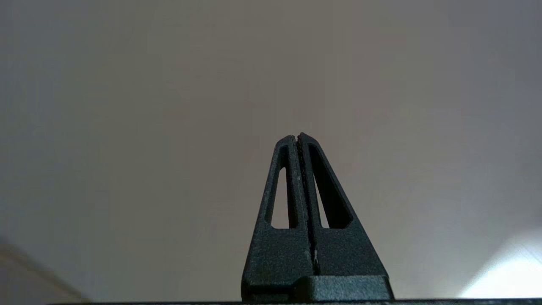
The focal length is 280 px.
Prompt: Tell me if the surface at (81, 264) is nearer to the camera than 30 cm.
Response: no

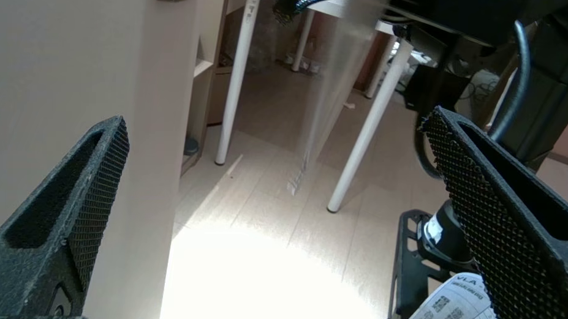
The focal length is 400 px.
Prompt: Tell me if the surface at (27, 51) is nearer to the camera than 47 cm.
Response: yes

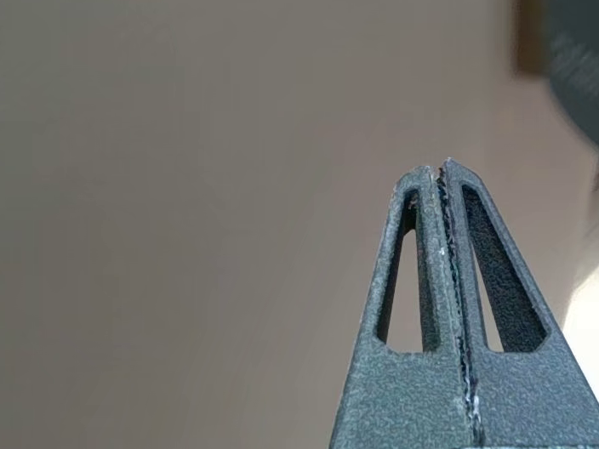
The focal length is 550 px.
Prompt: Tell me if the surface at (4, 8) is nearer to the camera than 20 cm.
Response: yes

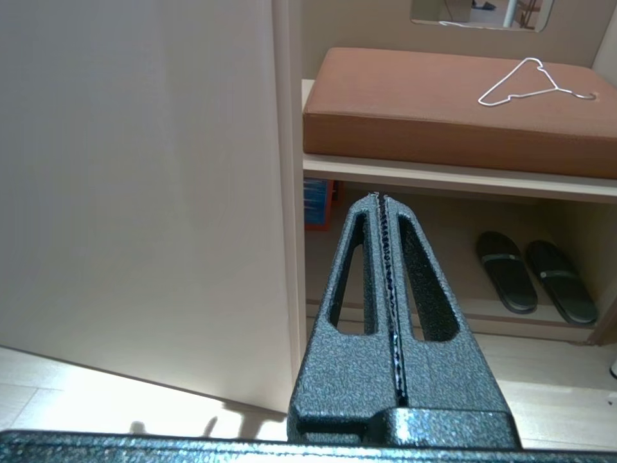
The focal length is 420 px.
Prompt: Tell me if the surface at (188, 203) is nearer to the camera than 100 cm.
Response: yes

